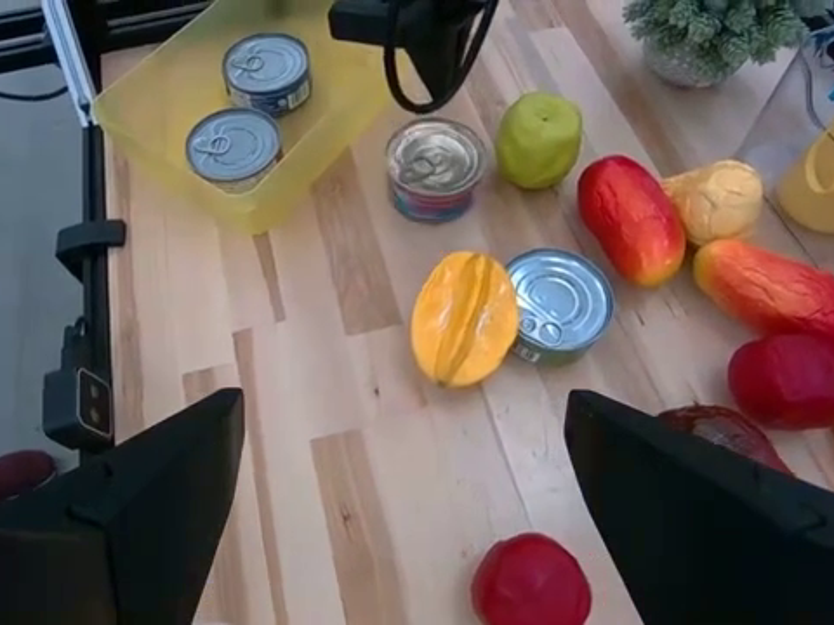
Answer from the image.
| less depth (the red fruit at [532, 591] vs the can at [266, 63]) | the red fruit |
